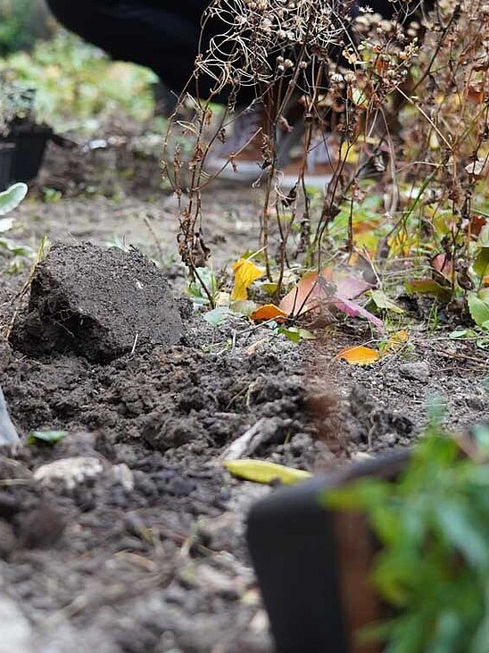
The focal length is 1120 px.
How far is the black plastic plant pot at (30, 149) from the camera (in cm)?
430.9
